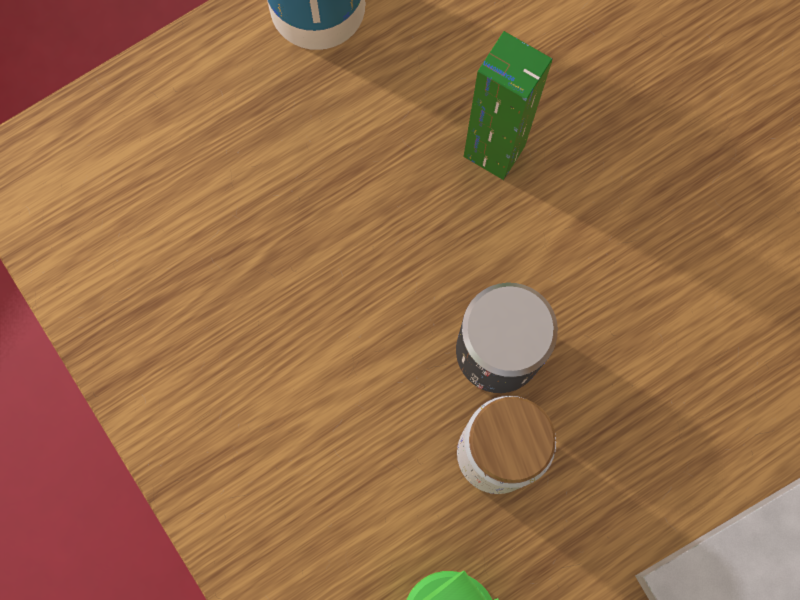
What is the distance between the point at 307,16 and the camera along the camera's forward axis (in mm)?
982

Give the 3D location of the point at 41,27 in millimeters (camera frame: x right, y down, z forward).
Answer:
(-568, -432, 1818)

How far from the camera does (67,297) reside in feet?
3.284

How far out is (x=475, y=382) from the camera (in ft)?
3.163

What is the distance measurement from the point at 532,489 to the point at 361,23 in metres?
0.447

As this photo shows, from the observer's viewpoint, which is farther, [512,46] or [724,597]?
[724,597]

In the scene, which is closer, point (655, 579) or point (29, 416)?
point (655, 579)

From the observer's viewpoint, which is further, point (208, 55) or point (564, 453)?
point (208, 55)

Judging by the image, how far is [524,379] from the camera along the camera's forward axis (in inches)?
36.00

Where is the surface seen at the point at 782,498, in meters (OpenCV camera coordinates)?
(0.311, 0.161, 0.933)

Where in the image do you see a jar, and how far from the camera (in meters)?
[506,445], 0.831 meters

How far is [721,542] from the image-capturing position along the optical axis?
926 millimetres

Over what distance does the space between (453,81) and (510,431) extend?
0.362 meters

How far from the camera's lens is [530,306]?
34.91 inches

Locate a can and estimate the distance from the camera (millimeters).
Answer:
[505,337], 882 millimeters

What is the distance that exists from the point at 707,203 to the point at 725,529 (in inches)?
11.26

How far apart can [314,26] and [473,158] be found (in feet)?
0.591

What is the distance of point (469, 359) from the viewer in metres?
0.900

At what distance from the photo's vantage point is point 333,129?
1.032 m
